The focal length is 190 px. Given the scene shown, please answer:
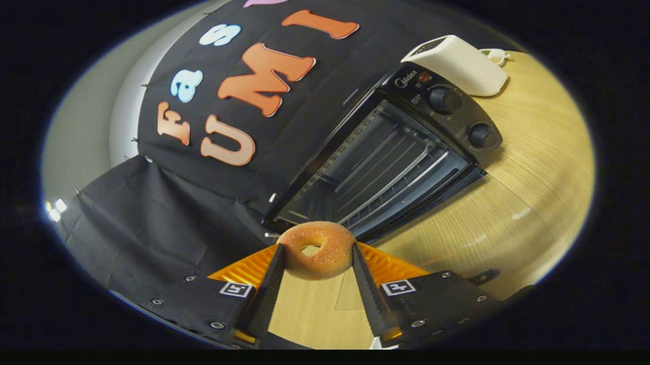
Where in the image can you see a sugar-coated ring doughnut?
(333, 256)

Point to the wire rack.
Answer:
(388,178)

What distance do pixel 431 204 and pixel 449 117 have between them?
0.462 feet

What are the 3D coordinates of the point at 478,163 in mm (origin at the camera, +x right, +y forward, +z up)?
(197, 178, 25)

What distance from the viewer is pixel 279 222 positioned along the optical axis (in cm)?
32.2

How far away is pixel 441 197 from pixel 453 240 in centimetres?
7.2

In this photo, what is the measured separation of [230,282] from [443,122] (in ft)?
0.80

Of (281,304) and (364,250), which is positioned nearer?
(364,250)

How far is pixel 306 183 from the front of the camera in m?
0.27

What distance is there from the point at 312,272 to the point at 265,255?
0.133 ft

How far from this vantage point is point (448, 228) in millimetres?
213

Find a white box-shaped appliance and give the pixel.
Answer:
[458,64]

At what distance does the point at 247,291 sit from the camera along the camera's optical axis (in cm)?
7.0

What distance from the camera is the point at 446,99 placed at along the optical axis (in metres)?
0.15

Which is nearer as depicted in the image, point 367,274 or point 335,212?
point 367,274

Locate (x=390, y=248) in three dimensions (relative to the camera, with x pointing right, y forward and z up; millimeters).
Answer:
(115, 298, -134)

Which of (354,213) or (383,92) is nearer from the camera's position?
(383,92)

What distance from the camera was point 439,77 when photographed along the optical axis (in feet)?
0.46

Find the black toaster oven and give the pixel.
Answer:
(406, 136)

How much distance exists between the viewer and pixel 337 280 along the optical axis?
37.0cm

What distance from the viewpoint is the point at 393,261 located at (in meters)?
0.11

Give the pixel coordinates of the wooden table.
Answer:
[529, 194]
